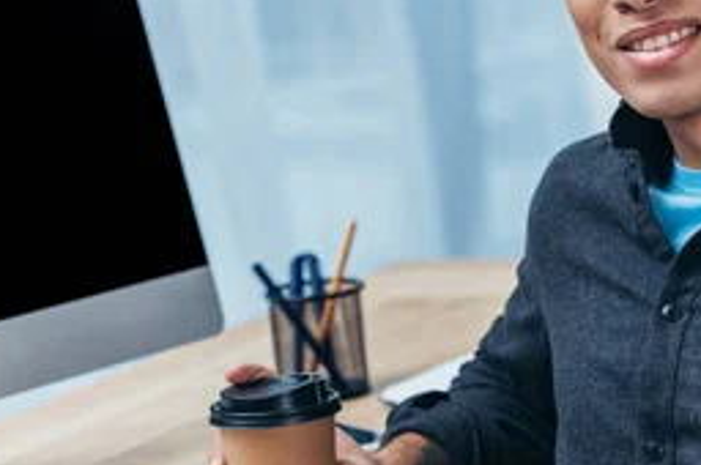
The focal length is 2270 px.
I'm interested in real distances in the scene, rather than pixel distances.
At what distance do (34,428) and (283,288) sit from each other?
0.27 meters

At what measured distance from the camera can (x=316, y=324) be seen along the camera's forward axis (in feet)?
7.05

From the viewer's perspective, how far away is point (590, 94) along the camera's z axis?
475 cm

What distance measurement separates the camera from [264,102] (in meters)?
3.76

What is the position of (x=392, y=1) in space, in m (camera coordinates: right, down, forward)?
(0.08, -0.42, 4.17)

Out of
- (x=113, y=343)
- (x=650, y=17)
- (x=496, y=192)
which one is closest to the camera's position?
(x=650, y=17)

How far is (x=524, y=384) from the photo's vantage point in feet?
5.91

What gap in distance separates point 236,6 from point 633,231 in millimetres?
2162

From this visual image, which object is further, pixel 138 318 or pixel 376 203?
pixel 376 203

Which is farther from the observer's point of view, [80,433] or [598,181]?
[80,433]

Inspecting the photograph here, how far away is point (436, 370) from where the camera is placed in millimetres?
2168

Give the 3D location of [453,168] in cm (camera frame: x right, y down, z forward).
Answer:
(20, -12, 439)

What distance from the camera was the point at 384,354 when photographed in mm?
2303

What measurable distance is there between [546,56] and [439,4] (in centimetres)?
39

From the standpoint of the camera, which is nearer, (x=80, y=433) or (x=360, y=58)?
(x=80, y=433)

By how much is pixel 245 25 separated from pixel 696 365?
7.51ft

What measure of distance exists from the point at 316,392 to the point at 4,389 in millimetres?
456

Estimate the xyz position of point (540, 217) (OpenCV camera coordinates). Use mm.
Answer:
(146, -12, 1743)

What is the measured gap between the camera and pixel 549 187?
175 cm

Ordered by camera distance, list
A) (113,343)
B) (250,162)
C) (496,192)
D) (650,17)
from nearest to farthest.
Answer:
1. (650,17)
2. (113,343)
3. (250,162)
4. (496,192)

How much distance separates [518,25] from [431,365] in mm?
2390

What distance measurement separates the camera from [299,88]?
3.97 meters

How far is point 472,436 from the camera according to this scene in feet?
5.72
